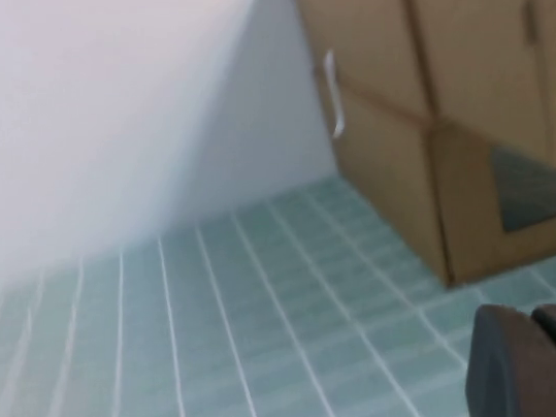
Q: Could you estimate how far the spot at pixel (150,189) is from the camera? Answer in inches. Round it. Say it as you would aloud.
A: Twenty-seven inches
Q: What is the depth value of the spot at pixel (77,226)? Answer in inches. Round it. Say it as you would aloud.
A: Twenty-seven inches
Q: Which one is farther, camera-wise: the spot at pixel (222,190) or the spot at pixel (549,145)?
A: The spot at pixel (222,190)
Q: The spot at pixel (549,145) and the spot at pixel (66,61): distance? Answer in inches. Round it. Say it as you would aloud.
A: Nineteen inches
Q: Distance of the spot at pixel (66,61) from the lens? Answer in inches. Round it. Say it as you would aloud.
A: Twenty-four inches
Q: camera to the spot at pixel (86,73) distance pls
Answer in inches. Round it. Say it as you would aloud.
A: Twenty-five inches
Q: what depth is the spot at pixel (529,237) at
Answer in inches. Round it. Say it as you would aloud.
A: Eighteen inches
